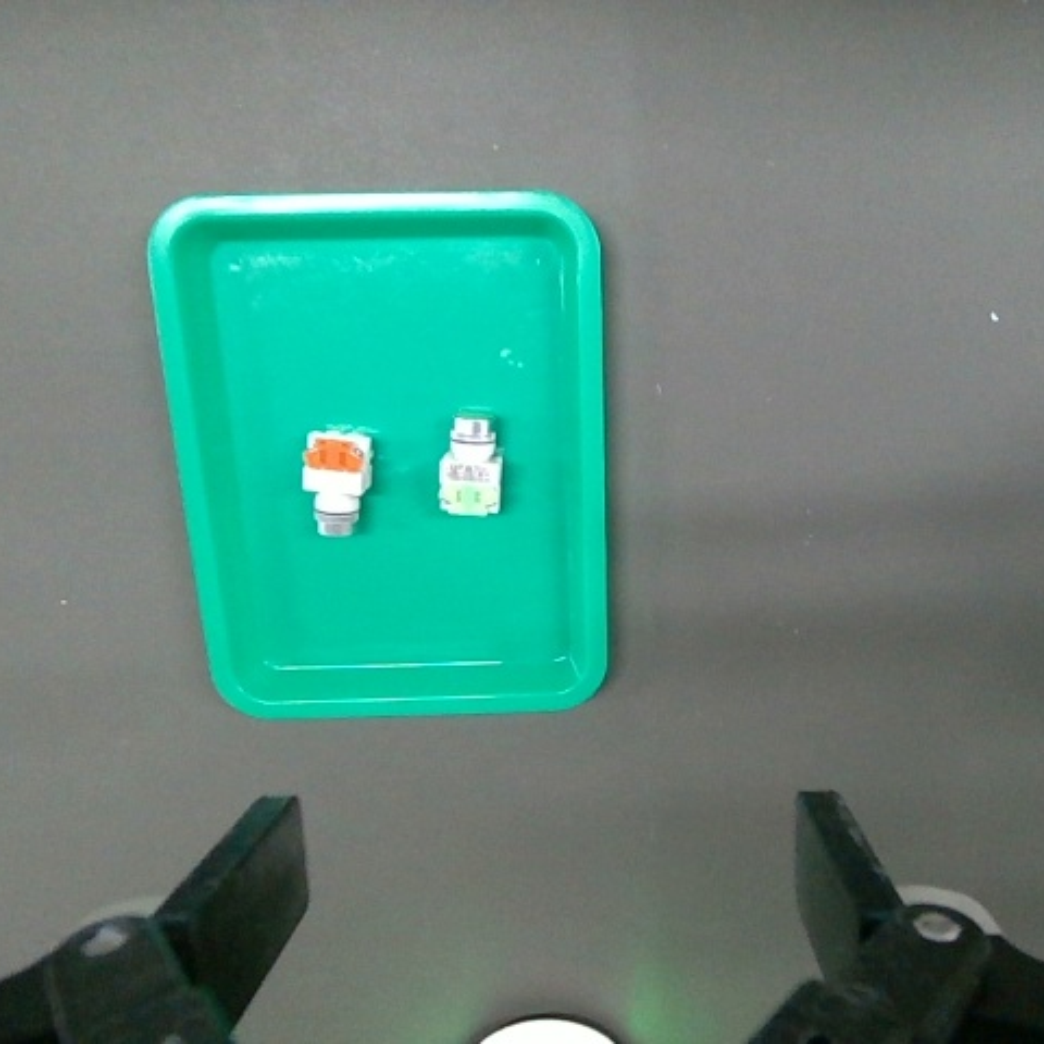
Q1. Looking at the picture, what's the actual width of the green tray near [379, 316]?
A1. I'd say 26.4 cm.

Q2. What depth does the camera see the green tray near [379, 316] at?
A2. That's 52.6 cm.

